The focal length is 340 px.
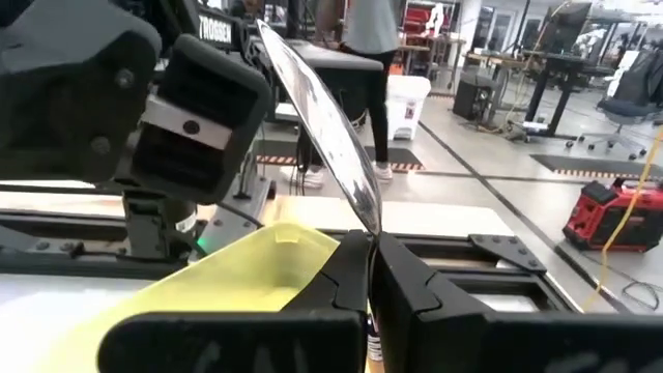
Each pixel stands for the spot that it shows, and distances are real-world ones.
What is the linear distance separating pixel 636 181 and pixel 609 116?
2.591 m

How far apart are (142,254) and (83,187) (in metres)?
0.190

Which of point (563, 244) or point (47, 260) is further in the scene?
point (563, 244)

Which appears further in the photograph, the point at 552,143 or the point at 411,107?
the point at 552,143

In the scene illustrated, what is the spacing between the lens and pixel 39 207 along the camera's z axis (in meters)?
0.353

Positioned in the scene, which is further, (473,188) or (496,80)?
(496,80)

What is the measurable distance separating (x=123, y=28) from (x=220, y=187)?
7.2 centimetres

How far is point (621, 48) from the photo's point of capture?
3.821 meters

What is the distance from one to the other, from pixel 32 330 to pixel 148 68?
0.827 feet

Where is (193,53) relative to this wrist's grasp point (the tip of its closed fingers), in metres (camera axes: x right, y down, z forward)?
(-0.065, -0.070, 0.017)

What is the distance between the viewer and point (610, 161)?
3498 millimetres

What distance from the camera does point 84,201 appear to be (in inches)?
14.73

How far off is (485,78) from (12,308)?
15.866 ft

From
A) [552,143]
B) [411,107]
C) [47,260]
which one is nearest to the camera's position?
[47,260]

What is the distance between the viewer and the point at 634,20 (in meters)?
3.703

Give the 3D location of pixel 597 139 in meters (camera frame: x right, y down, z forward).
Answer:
(3.154, -0.593, 3.962)

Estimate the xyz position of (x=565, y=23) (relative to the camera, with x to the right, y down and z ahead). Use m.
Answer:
(2.392, -1.721, 3.423)

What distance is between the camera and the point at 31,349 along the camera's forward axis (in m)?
0.227

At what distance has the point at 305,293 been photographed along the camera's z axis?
6.6cm

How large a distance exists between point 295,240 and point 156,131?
0.167 m

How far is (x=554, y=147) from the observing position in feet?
12.165

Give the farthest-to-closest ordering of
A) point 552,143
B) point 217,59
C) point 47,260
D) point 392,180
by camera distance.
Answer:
1. point 552,143
2. point 392,180
3. point 47,260
4. point 217,59

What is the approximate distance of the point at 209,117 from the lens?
138mm

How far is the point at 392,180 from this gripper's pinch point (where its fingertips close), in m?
2.532

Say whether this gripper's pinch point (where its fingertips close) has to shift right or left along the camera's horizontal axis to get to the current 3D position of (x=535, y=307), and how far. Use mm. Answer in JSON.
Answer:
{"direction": "right", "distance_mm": 179}

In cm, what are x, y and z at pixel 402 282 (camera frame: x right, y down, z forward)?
(1.4, 2.0, 7.0)

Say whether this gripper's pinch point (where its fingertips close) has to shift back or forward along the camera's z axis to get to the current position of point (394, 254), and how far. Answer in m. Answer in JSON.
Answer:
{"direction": "back", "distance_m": 0.024}
